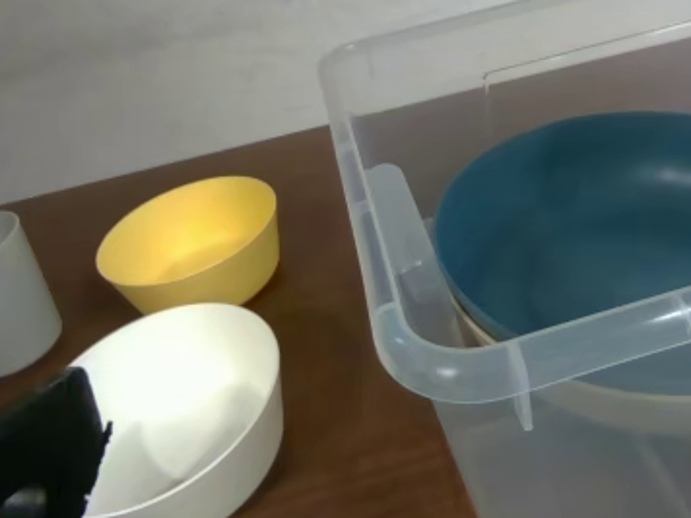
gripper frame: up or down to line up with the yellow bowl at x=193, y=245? down
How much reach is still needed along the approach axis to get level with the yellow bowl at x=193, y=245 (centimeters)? 30.9
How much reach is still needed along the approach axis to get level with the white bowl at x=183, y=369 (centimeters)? 18.7
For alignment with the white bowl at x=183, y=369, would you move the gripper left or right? left
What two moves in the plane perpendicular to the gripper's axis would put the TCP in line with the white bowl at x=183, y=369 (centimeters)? 12.1 to the left, 17.1 down
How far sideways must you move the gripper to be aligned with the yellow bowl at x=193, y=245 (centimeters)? 15.3 to the left
